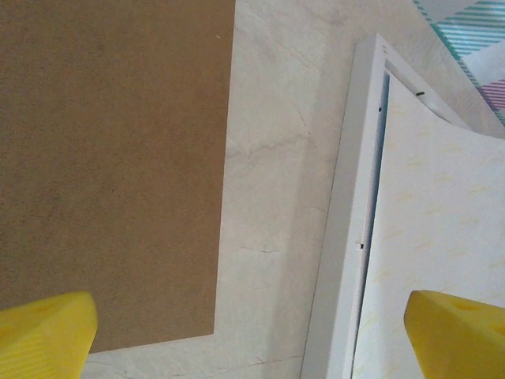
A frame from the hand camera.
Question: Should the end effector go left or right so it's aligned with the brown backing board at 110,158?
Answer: left

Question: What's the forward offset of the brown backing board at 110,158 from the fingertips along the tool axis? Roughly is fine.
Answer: 10 centimetres

